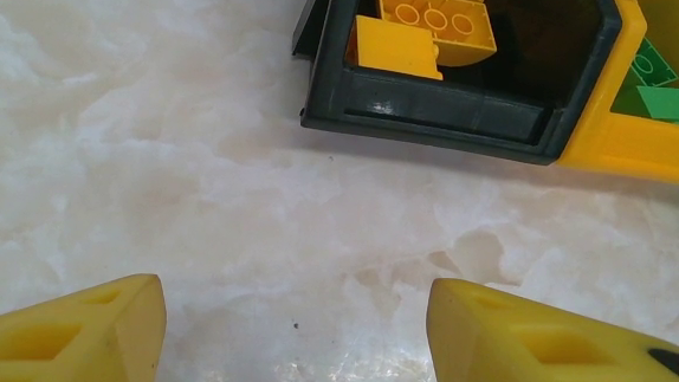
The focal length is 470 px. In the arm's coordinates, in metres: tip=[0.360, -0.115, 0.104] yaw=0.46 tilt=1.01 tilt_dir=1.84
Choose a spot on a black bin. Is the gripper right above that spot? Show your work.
Black bin: pixel (431, 114)
Spot straight below the gripper: (223, 343)
Offset right in the image ≈ 0.075 m
Offset up in the image ≈ 0.088 m
Image right, in the arm's axes = (cos(yaw), sin(yaw)) = (cos(0.46), sin(0.46)) = (0.896, 0.444)
Image up, in the arm's axes = (-sin(yaw), cos(yaw)) = (-0.444, 0.896)
Move = offset right × image right + offset up × image up = 0.075 × (0.896, 0.444) + 0.088 × (-0.444, 0.896) = (0.028, 0.112) m
Goal = tip + move = (0.360, -0.115) + (0.028, 0.112) = (0.388, -0.003) m
Distance to move = √(0.028² + 0.112²) = 0.115 m
Lined up (within 0.02 m)? 0.115 ≥ 0.02, so no
